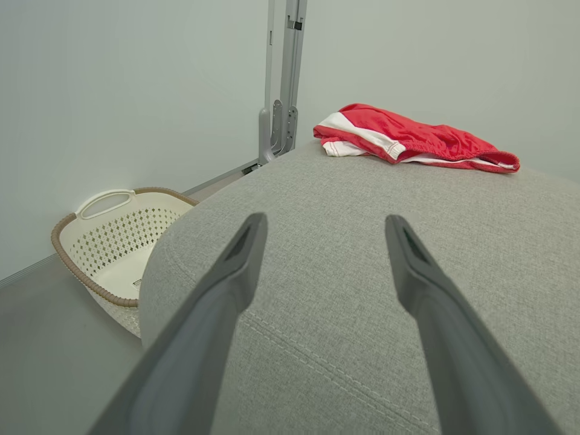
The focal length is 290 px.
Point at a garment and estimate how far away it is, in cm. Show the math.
Pixel: (362, 130)
Opposite edges: (315, 126), (495, 147)
Size in the image = √((495 − 315)² + (147 − 126)²) = 181 px
Actual size ≈ 27.6 cm
Distance = focal length × actual size ÷ size in the image = 290 × 27.6 ÷ 181 = 44.2 cm
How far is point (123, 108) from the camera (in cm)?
57.1
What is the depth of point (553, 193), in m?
0.389
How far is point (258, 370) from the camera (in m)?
0.216
